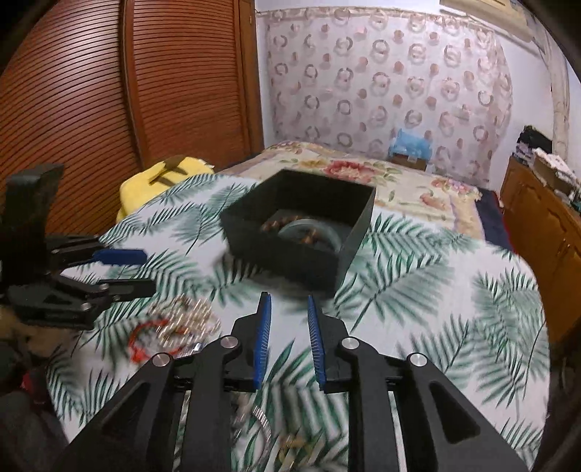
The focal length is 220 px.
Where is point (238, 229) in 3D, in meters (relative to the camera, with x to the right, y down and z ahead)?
(-0.048, -0.015, 0.208)

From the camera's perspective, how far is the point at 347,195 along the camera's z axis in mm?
261

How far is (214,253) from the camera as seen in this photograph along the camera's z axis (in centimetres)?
25.6

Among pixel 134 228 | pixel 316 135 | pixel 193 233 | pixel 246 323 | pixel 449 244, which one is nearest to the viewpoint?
pixel 246 323

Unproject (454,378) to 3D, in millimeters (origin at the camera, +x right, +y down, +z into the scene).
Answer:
(134, 109, 120)

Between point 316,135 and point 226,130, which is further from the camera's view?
point 316,135

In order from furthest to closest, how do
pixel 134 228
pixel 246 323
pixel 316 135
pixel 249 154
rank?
pixel 316 135
pixel 249 154
pixel 134 228
pixel 246 323

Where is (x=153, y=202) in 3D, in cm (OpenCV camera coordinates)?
(-27.1, -8.6, 38.3)

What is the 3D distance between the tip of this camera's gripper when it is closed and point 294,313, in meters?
0.065

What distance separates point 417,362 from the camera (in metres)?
0.061

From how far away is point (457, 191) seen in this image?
0.946m

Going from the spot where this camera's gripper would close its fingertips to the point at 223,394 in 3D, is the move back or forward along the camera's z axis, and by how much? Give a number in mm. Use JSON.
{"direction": "back", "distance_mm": 77}

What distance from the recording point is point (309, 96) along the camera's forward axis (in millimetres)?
1775

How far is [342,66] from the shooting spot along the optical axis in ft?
4.785

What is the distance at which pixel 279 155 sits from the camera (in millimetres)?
1236

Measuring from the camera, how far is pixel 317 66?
154.1 centimetres

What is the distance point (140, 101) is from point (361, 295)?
1.001 meters

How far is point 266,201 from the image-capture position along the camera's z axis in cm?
27.7

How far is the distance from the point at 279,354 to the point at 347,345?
0.338 feet

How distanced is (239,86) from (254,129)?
38.3 cm

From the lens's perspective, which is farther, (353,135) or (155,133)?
(353,135)

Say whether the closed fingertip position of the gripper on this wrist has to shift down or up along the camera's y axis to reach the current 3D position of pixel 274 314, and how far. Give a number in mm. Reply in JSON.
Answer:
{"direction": "down", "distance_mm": 24}

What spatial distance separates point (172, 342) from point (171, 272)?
0.094 metres

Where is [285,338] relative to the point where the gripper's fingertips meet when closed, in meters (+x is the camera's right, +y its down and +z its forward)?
(-0.004, 0.040, 0.043)

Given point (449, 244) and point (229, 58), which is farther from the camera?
point (229, 58)

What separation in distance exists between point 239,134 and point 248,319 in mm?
1360

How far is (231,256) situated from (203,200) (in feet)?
0.540
